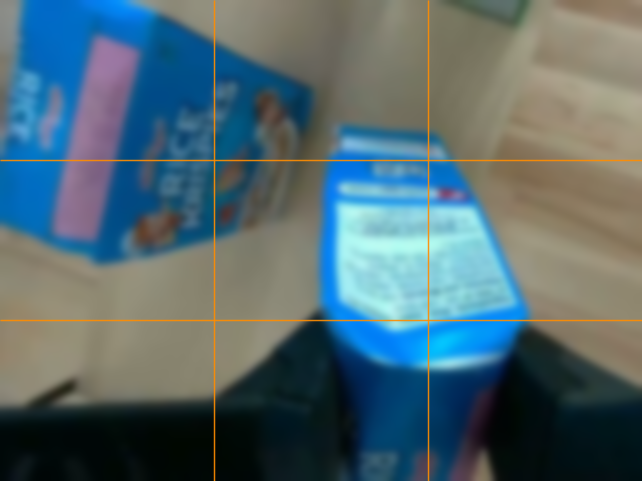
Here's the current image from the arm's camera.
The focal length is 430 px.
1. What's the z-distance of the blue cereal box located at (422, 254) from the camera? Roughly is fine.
~9 cm
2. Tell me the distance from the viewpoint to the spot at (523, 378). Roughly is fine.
~6 cm
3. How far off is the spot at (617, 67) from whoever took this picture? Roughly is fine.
~30 cm
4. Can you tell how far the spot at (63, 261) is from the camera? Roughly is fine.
~48 cm
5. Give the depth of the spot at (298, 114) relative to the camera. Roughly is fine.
~22 cm
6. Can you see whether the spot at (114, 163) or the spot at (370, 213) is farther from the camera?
the spot at (114, 163)
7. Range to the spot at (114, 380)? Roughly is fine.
~29 cm
